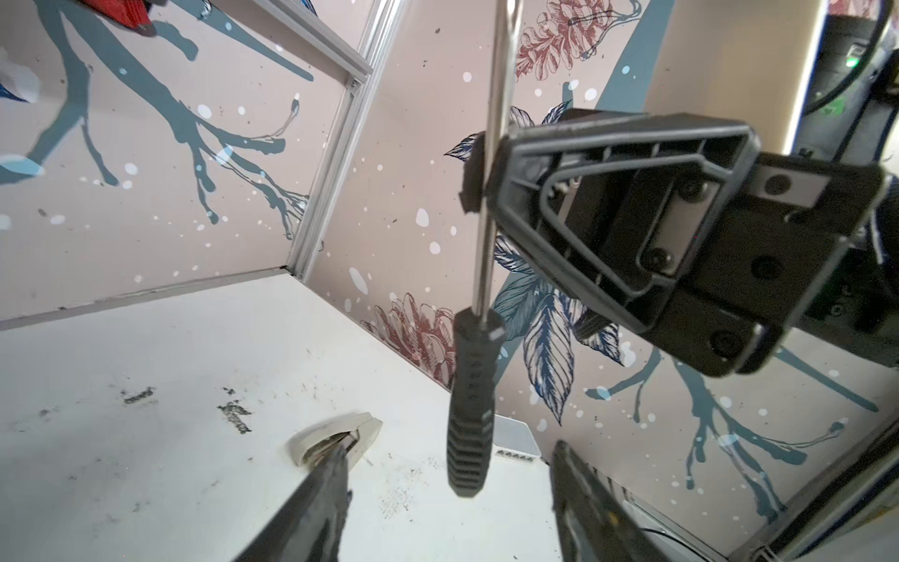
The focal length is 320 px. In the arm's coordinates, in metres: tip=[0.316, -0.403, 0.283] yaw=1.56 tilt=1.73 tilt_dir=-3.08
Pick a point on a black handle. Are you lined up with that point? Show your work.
Black handle: at (479, 340)
Spot straight below the gripper: (444, 456)
Offset right in the image ≈ -0.006 m, after correcting for the viewing angle (in raw pixels, the point is right of the landing spot)
Offset up in the image ≈ 0.005 m
Image right, in the arm's axes = (cos(yaw), sin(yaw)) = (cos(1.56), sin(1.56)) = (0.011, 1.000)
Image up, in the arm's axes = (-sin(yaw), cos(yaw)) = (-1.000, 0.011)
Move = offset right · image right + offset up · image up = -0.006 · (0.011, 1.000) + 0.005 · (-1.000, 0.011) = (-0.005, -0.006) m
Goal = tip + move = (0.316, -0.403) + (-0.005, -0.006) = (0.311, -0.409) m
Length of the move = √((-0.005)² + (-0.006)²) = 0.008 m
Lined up (within 0.02 m)? 0.008 < 0.02, so yes
